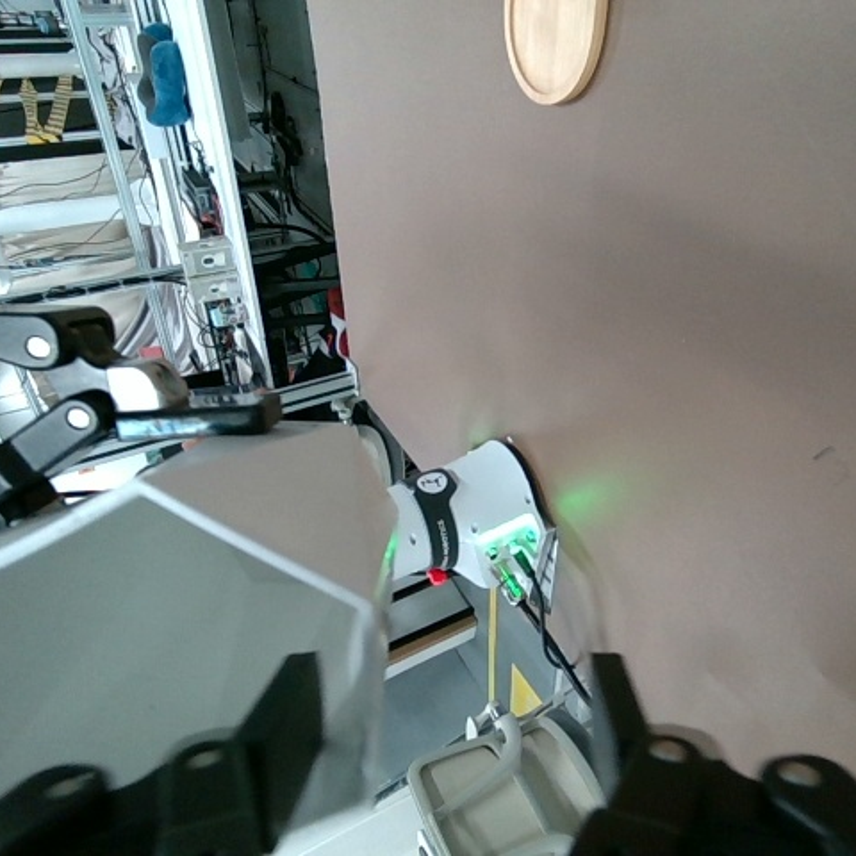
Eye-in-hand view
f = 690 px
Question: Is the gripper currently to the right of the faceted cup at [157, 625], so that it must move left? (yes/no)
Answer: Yes

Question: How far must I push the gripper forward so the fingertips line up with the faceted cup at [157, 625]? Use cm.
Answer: The faceted cup at [157, 625]: 1.3 cm.

